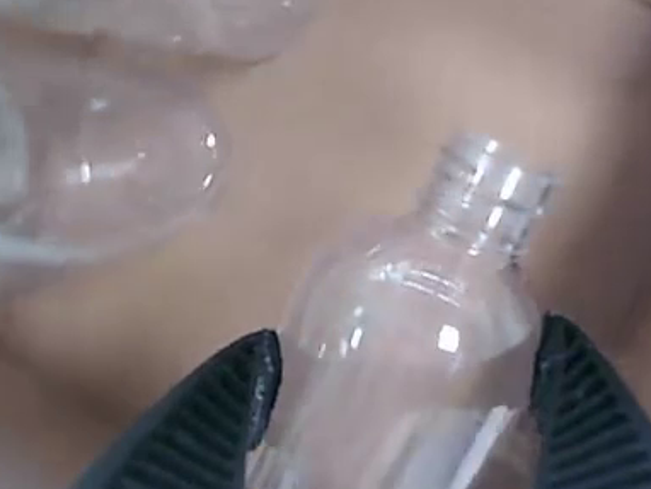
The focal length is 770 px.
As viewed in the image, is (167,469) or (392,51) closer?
(167,469)

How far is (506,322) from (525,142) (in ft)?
0.250

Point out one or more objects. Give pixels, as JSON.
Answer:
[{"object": "clear plastic bottle", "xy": [437, 278]}]

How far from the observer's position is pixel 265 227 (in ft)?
0.684

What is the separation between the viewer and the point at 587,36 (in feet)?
0.588

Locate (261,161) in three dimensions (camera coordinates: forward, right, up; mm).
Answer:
(206, -17, 22)

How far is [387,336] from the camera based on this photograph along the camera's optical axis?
12.7 centimetres

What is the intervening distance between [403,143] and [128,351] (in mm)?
99

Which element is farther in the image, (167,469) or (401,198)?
(401,198)

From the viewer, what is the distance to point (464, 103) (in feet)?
0.623

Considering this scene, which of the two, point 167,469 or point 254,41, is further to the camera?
point 254,41

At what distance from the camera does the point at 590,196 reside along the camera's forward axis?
18.6cm

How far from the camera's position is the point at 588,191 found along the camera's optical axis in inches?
7.32

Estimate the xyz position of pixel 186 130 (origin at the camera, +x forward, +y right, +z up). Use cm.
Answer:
(20.7, -3.6, 3.0)

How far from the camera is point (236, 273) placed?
21.3 cm

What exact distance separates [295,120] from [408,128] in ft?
0.097

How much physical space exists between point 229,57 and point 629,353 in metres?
0.124

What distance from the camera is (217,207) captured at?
21.1 centimetres
